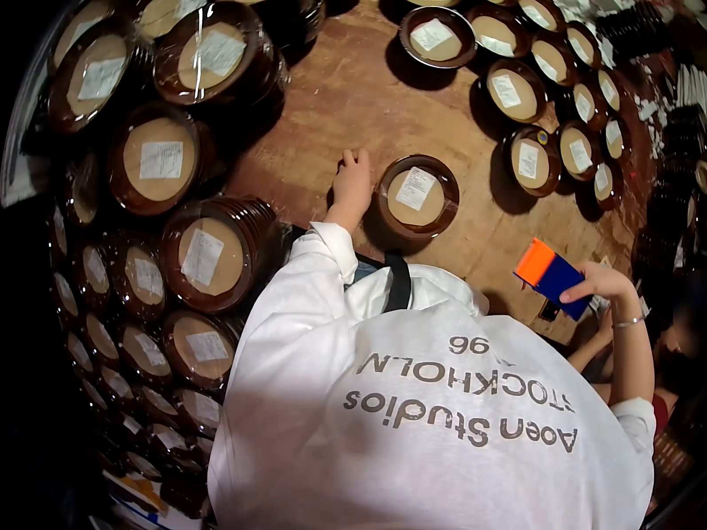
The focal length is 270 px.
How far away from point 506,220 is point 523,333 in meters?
0.318

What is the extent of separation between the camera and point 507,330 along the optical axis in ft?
0.974

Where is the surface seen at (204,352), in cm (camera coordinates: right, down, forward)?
(-25.3, 14.2, 38.5)

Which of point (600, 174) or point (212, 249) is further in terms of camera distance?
point (600, 174)

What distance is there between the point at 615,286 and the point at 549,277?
109mm

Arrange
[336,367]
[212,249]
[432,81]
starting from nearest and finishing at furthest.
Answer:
[336,367], [212,249], [432,81]

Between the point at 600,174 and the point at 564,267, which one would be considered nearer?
the point at 564,267

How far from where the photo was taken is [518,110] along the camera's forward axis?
1.322 ft

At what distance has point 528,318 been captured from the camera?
1.994 ft

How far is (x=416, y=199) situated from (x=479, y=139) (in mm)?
205

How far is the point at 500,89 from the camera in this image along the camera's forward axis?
0.398m

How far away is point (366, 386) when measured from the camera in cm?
20.6

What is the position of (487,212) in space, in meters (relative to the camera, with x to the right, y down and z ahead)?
(0.282, -0.113, 0.520)

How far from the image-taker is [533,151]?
437 millimetres

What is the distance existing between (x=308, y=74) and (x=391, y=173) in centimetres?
27.0

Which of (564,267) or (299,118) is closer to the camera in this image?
(564,267)

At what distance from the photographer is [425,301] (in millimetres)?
385

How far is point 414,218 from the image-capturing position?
466 mm

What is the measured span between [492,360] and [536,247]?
0.184m

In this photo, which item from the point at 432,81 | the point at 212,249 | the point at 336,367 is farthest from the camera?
the point at 432,81

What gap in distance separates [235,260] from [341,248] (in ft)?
0.480

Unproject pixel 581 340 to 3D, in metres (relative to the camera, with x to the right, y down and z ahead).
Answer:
(0.762, 0.260, 0.652)

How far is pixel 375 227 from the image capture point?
0.521 m
